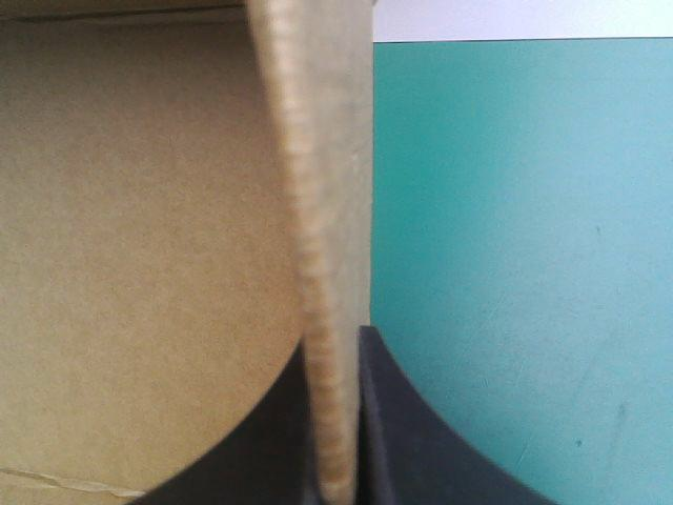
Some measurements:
Straight-line distance, the surface at (539, 364) to the surface at (504, 170): 186mm.
Straight-line distance, the surface at (226, 458) to the surface at (483, 106): 532mm.
Straight-line distance, the surface at (522, 162) to the surface at (539, 482): 275mm.
The surface at (563, 402) and the surface at (226, 458) differ in depth, and the closer of them is the surface at (226, 458).
Given the surface at (539, 482) and the surface at (522, 162), the farther one from the lens is the surface at (522, 162).
From the viewpoint of this photo, the surface at (504, 170) is 500mm away.
From where the picture was taken, the surface at (539, 364) is about 407mm away.
From the viewpoint of this photo, the surface at (483, 106) is 548mm away.
